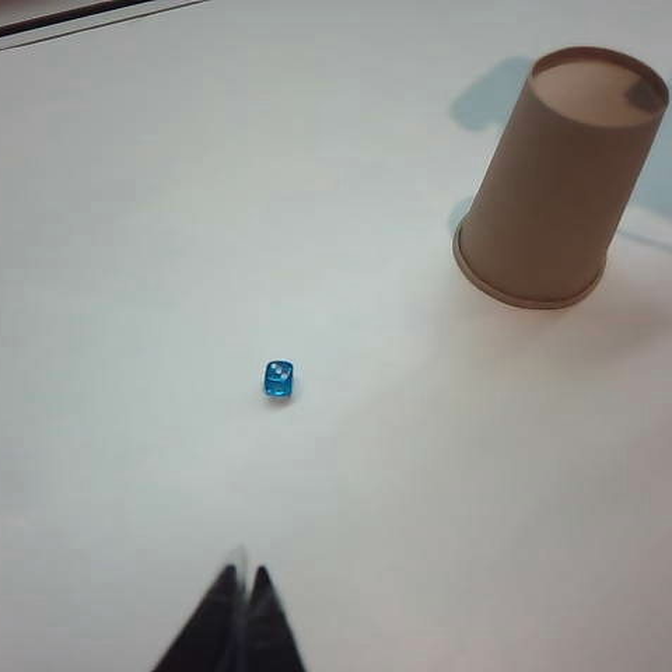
Can I get the width of the tan paper cup near 534,237?
(A) 0.057 m
(B) 0.037 m
(C) 0.089 m
(D) 0.137 m
A
Give the 3D distance separating the tiny glossy blue die near 279,374 and the tan paper cup near 534,237.
(A) 0.125 m
(B) 0.075 m
A
Estimate the camera's range to the tan paper cup near 534,237.
(A) 0.065 m
(B) 0.274 m
(C) 0.133 m
B
